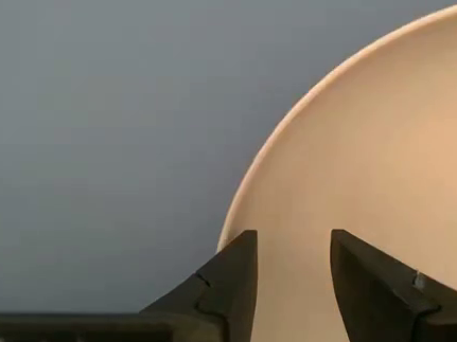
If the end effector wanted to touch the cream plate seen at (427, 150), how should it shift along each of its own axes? Right: 0.050 m, up: 0.023 m and forward: 0.023 m
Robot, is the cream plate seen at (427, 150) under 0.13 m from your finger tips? Yes
